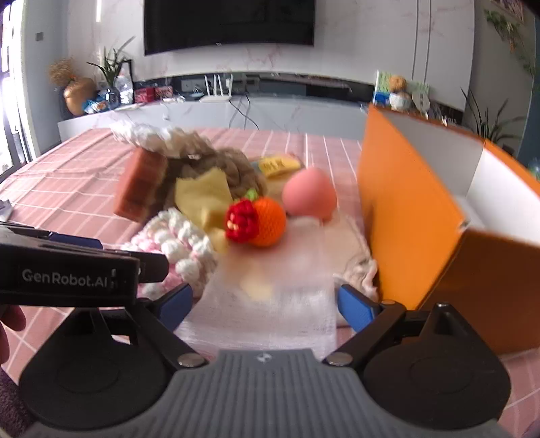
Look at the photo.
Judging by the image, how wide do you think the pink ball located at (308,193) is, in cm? 5.0
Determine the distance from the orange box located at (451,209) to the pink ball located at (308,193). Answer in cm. 14.2
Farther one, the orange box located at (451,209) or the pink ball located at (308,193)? pink ball
